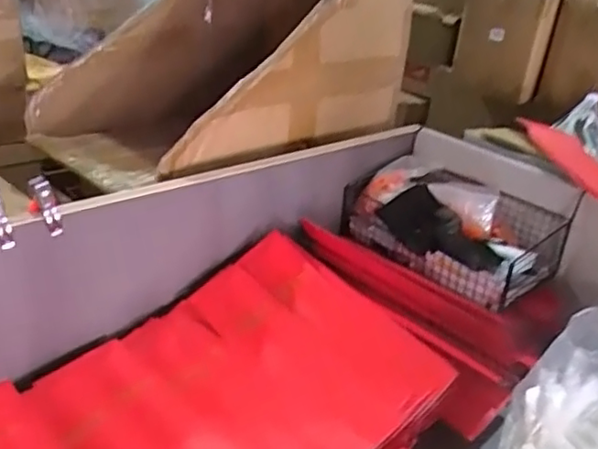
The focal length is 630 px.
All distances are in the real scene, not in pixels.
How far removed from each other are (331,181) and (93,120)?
469 millimetres

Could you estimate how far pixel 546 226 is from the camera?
856 millimetres

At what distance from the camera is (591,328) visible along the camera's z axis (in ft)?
1.889

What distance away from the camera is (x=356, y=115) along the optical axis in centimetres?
99.4

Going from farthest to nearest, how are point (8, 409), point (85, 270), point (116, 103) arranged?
1. point (116, 103)
2. point (85, 270)
3. point (8, 409)

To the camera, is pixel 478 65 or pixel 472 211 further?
pixel 478 65

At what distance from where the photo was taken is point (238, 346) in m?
0.672

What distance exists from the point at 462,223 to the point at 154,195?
1.325 feet

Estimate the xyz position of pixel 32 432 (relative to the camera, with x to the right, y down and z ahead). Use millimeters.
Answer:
(-244, 190, 566)

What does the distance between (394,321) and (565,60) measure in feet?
4.675

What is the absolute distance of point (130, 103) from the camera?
110.4cm

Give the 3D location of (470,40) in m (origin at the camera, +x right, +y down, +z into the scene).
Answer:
(0.523, -0.562, 1.933)

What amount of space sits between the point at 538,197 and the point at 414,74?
1.503 metres

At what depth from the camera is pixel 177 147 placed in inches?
28.90

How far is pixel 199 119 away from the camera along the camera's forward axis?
29.58 inches

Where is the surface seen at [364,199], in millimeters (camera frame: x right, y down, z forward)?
(93, -36, 890)

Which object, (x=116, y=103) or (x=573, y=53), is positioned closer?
(x=116, y=103)

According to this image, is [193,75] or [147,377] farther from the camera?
[193,75]

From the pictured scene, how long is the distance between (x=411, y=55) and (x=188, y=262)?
1710 millimetres

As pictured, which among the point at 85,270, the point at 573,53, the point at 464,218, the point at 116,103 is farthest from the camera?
the point at 573,53

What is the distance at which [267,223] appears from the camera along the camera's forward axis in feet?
2.678

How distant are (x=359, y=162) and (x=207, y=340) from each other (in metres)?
0.362

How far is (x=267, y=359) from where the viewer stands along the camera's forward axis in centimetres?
65.6
